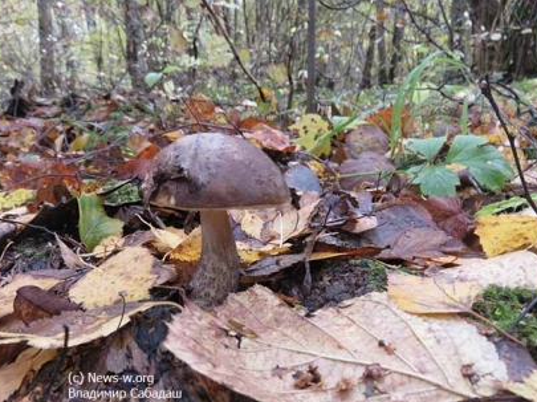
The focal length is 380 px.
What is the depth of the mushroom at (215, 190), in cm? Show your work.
Edges: (168, 144), (237, 288)
Real span ≈ 7.6 cm
Apparent span = √((237 - 168)² + (288 - 144)²) = 160 px
Depth = focal length · real span / apparent span = 380 · 7.6 / 160 = 18.1 cm
